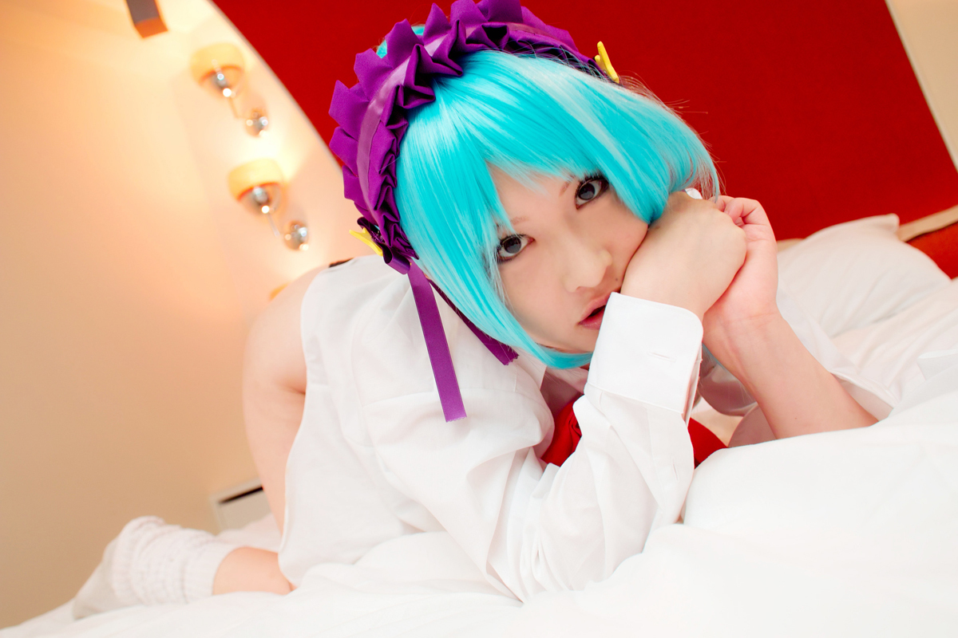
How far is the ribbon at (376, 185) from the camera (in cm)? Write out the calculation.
Edge pixels: (584, 54), (448, 420)
Physical size ~ 28.8 cm
Size in pixels = sqrt((584 - 448)**2 + (420 - 54)**2) = 390 px
Focal length ~ 800 px
Depth = focal length * physical size / size in pixels = 800 * 28.8 / 390 = 59.1 cm
